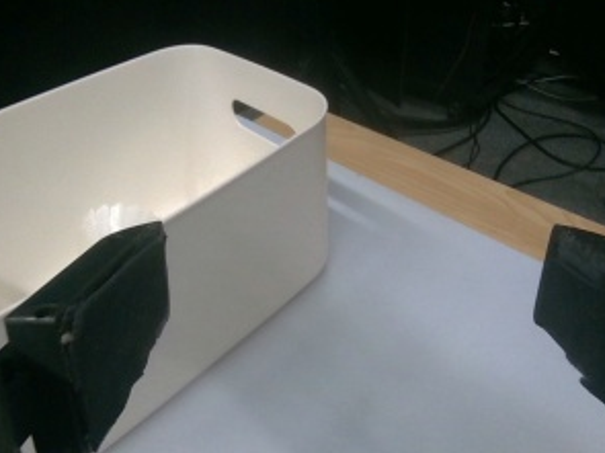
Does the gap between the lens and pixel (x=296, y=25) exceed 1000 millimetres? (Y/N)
Y
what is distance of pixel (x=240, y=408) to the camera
29.1 centimetres
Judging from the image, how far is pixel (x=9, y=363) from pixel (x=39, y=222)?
32.8 centimetres
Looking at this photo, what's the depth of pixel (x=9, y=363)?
6.3 centimetres
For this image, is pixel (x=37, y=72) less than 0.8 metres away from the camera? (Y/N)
N
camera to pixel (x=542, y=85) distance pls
172.6 centimetres
